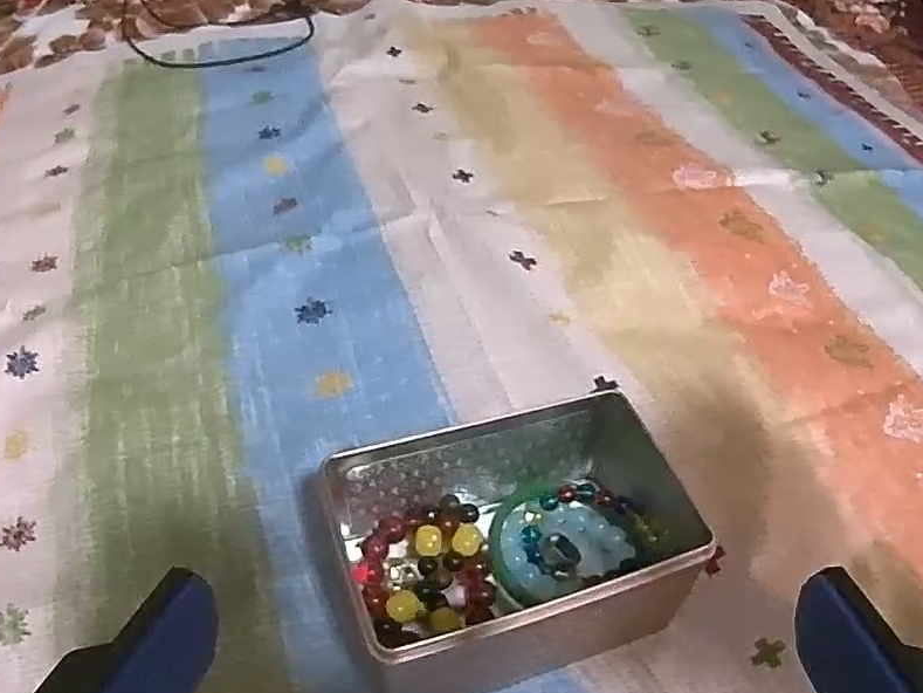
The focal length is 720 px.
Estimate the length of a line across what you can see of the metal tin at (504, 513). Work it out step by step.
Physical span ≈ 10.9 cm
Edge pixels: (475, 424), (554, 668)
Apparent span = √((554 − 475)² + (668 − 424)²) = 256 px
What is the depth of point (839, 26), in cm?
94.9
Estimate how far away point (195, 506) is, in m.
0.33
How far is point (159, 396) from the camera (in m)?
0.37
